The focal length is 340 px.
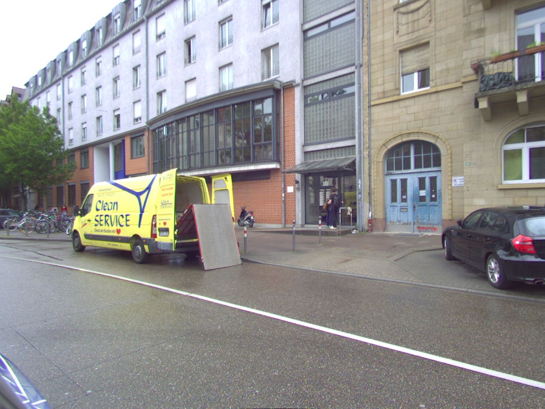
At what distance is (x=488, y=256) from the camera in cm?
637

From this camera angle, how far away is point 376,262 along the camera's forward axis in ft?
28.0

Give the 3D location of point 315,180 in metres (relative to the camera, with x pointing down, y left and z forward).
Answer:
(-1.24, -2.33, 18.11)

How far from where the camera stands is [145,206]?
9.30 m

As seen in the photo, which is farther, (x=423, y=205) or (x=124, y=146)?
(x=124, y=146)

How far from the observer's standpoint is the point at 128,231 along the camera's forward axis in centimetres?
983

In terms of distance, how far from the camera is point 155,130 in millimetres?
25055

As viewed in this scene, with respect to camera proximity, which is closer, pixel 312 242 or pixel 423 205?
pixel 312 242

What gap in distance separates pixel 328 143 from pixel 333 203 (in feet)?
10.5

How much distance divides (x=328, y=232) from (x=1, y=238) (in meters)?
17.2

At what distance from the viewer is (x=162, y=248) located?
28.7 ft

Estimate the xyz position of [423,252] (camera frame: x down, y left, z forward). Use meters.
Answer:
(1.35, -4.38, 9.72)

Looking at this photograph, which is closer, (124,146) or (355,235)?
(355,235)

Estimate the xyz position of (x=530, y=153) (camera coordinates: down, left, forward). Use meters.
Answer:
(-1.61, -8.33, 10.75)

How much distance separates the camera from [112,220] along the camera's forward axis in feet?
34.4

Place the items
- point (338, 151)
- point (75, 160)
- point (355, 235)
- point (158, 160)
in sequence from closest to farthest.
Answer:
point (355, 235) → point (338, 151) → point (158, 160) → point (75, 160)

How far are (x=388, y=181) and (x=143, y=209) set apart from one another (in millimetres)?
9790

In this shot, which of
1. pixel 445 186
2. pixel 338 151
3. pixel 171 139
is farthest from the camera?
pixel 171 139

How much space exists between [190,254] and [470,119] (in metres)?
10.5

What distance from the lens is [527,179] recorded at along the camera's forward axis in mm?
10754

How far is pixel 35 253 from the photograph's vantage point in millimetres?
12230

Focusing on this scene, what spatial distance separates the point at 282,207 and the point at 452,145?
842cm

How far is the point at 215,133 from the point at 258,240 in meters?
13.0
